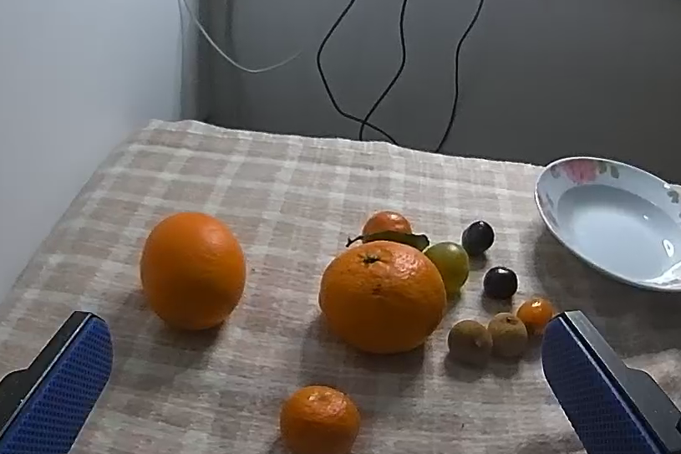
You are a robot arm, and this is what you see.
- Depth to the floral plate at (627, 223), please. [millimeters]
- Somewhere near 415 millimetres.
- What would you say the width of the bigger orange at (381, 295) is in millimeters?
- 74 millimetres, roughly.
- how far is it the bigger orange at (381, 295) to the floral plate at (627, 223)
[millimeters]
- About 282 millimetres.
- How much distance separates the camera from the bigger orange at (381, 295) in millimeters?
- Looks like 279 millimetres.
